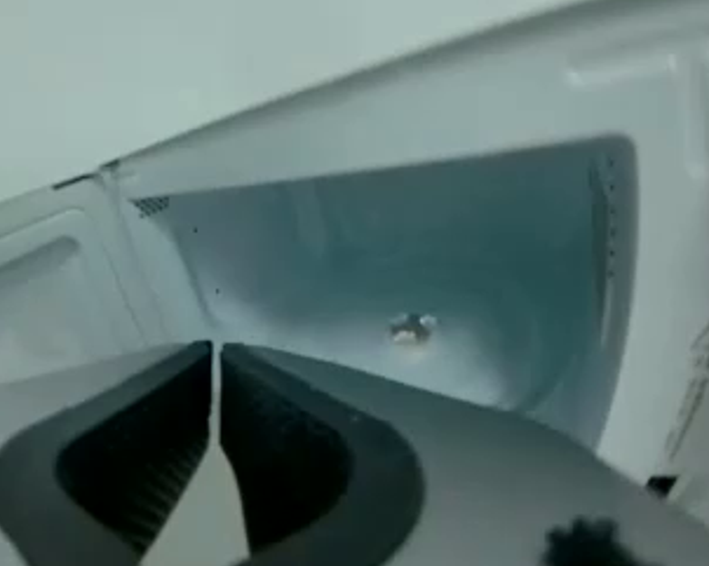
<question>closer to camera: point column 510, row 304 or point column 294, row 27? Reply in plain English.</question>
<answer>Of point column 510, row 304 and point column 294, row 27, nearest the camera position is point column 510, row 304.</answer>
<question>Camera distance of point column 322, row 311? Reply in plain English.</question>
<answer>From the lens, point column 322, row 311 is about 0.379 m away.</answer>
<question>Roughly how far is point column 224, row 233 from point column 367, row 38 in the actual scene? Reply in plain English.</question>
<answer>From point column 224, row 233 to point column 367, row 38 it is 0.319 m.</answer>
